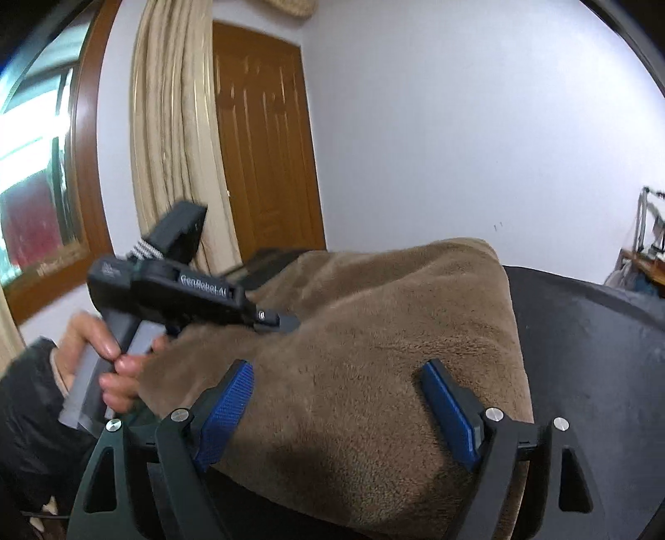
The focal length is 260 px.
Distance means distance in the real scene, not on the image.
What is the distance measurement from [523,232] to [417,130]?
3.027ft

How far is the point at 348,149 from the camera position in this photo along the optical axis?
163.2 cm

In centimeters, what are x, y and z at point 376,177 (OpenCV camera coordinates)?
(28.2, -78.4, 163.2)

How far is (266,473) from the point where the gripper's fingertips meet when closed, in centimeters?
6.9

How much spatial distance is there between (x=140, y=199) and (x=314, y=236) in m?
1.352

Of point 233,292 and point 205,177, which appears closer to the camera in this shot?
point 233,292

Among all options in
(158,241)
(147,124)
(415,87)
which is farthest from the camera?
(415,87)

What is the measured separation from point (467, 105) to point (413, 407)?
5.572 ft

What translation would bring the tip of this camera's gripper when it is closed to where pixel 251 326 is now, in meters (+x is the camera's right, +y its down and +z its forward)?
(-0.065, -0.009, 0.058)

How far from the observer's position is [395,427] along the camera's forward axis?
0.301 feet

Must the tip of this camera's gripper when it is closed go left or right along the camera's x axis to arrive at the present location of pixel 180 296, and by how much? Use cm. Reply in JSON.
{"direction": "left", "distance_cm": 10.6}

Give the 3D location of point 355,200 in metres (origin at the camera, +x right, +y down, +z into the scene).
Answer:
(0.150, -0.665, 1.793)

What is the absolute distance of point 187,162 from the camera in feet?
2.623

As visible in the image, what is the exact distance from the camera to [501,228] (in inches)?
52.33

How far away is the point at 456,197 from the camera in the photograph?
140.7 centimetres

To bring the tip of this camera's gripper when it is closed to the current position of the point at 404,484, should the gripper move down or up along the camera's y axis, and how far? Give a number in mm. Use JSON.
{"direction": "down", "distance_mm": 34}

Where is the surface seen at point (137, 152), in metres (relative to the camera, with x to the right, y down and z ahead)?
(-0.785, -0.551, 0.674)

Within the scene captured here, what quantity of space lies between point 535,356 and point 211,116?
4.185ft

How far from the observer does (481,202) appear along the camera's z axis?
133.4 centimetres

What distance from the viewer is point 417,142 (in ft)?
4.493

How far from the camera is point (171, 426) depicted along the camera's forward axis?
0.062 m

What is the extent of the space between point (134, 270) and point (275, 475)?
0.505 feet

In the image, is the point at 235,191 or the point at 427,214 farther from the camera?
the point at 427,214

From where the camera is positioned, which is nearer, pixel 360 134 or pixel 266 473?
pixel 266 473

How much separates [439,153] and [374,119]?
0.492 meters

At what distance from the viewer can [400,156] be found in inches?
57.84

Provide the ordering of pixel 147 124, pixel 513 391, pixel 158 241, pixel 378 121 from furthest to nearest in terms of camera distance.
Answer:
pixel 378 121 > pixel 147 124 > pixel 158 241 > pixel 513 391
